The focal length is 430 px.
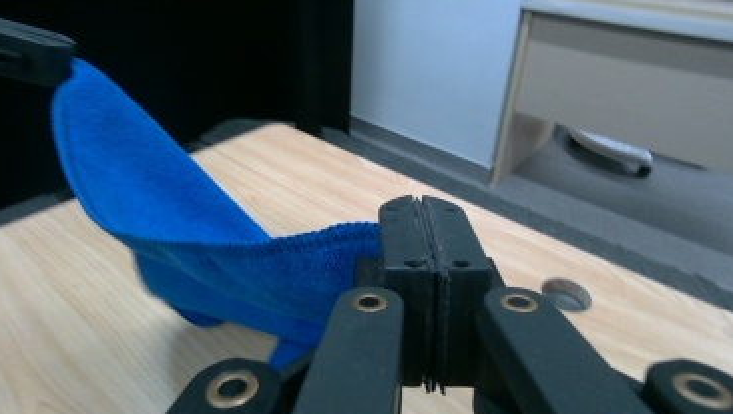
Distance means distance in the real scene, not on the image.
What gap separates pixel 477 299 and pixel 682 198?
6.550 feet

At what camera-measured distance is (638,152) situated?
68.60 inches

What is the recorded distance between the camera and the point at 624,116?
4.381ft

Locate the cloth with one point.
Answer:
[160, 213]

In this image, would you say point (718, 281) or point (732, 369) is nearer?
point (732, 369)

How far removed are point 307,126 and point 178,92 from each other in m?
0.53

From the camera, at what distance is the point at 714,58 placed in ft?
3.66

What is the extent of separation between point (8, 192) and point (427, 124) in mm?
1464

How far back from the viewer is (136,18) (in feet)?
4.53

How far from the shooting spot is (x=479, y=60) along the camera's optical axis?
60.65 inches

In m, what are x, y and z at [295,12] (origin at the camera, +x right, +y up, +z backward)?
(-0.260, 0.719, -1.601)

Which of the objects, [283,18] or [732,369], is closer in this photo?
[732,369]

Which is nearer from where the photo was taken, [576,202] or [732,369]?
[732,369]

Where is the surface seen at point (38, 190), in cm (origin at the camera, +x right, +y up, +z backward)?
(-105.1, 5.4, -141.2)

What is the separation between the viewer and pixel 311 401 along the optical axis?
50mm

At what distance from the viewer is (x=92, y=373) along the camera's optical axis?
362 millimetres

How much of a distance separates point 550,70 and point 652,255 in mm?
693

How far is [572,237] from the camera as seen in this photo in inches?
56.81
